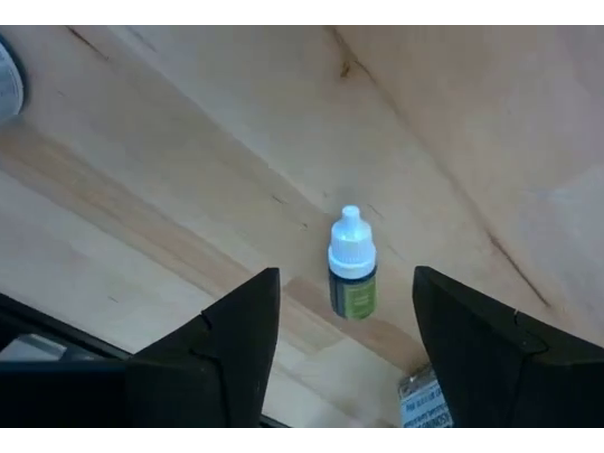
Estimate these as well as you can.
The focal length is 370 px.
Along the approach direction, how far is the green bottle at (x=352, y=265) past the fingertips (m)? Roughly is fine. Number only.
0.02
